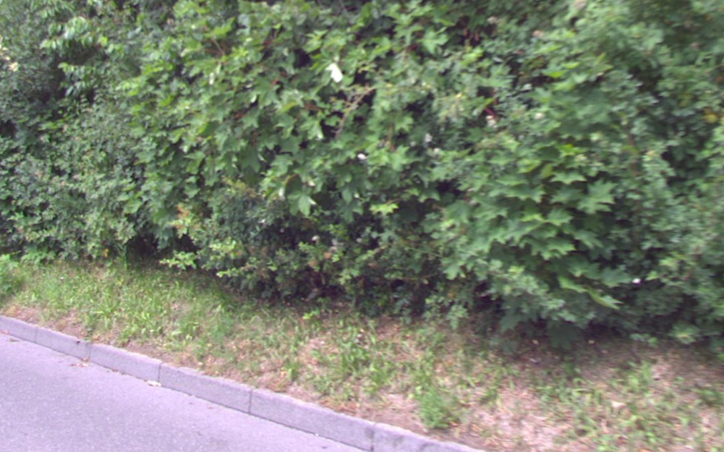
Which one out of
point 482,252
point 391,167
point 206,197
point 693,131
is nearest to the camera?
point 693,131

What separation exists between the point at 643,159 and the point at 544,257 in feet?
2.28

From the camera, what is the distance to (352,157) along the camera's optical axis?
172 inches

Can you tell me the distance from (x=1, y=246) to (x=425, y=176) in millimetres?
6185

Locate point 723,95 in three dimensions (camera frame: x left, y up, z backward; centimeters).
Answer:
(-168, 59, -346)

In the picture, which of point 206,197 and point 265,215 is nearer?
point 265,215

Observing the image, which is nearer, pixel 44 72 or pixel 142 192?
pixel 142 192

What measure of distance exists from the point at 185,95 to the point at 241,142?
104cm

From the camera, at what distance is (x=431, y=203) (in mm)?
4498

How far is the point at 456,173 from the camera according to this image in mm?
3846

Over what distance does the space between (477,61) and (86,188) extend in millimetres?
4802

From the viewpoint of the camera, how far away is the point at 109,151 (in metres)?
6.97

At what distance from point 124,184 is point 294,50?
94.3 inches

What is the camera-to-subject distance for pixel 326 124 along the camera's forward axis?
14.2 ft

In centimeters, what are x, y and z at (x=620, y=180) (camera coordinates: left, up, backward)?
(-123, 22, -354)

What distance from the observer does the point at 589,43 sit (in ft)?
12.3

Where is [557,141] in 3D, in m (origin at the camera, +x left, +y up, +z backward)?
(-0.95, 0.41, -3.60)

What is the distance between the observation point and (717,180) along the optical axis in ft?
11.5

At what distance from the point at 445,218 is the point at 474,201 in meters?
0.47

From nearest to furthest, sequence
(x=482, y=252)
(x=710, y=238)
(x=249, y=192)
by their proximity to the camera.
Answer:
(x=710, y=238)
(x=482, y=252)
(x=249, y=192)

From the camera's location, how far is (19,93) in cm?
785

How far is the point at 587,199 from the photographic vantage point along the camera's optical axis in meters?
3.61
